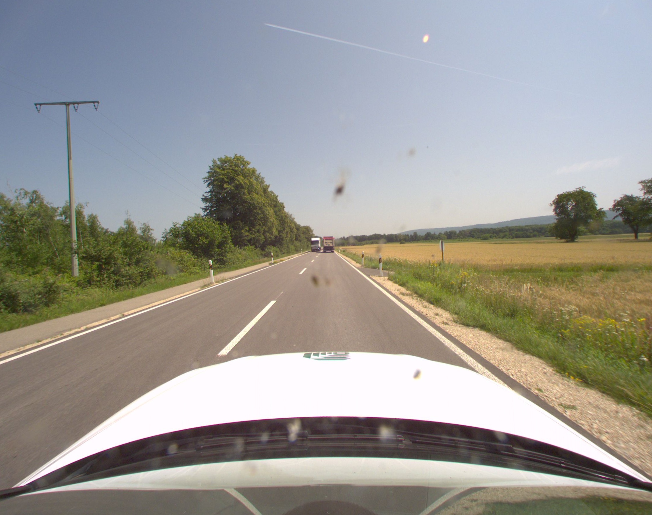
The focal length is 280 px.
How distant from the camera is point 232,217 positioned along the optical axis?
4314 cm

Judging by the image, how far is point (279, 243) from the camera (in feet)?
223

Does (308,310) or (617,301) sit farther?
(617,301)

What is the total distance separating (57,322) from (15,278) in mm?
2571

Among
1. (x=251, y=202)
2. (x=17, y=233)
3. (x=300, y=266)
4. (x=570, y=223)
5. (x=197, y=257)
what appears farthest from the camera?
(x=570, y=223)

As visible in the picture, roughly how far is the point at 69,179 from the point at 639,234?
113 m

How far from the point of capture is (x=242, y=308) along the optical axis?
730 centimetres

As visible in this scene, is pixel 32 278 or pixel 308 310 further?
pixel 32 278

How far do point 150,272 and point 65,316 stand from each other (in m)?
7.96

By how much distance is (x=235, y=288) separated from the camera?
11.4 meters

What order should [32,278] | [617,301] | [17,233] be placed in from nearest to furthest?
[617,301]
[32,278]
[17,233]

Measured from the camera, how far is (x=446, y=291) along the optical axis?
8.86 metres

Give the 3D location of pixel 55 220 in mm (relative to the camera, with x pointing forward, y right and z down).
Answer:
(33326, -32384, -4366)

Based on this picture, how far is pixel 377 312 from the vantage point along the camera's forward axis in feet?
21.3

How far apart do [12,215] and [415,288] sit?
37132 millimetres

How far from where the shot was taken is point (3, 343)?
238 inches

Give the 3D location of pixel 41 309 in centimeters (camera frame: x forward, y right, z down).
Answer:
(926, -936, 166)

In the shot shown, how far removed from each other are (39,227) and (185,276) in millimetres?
23454

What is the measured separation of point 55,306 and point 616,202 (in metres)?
105

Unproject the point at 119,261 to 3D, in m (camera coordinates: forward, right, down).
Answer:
(13.34, -9.80, 0.17)

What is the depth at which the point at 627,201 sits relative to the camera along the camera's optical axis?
7102cm

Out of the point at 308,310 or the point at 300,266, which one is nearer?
the point at 308,310

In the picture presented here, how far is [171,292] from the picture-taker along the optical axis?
12.8m
